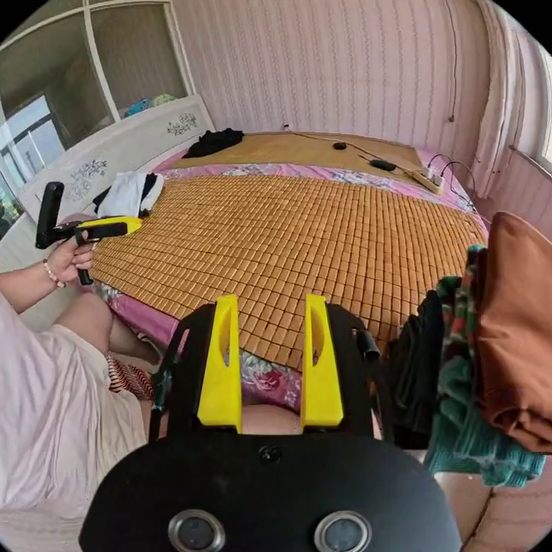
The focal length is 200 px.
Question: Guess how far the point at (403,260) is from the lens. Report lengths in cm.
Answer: 55.4 cm

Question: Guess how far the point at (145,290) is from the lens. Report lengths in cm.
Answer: 58.4 cm

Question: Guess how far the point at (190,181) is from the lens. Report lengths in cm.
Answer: 115.2 cm

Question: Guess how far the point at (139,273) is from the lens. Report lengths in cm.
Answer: 64.5 cm

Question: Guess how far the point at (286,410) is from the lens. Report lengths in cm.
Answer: 36.9 cm

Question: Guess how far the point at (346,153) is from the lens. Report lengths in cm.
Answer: 121.6 cm

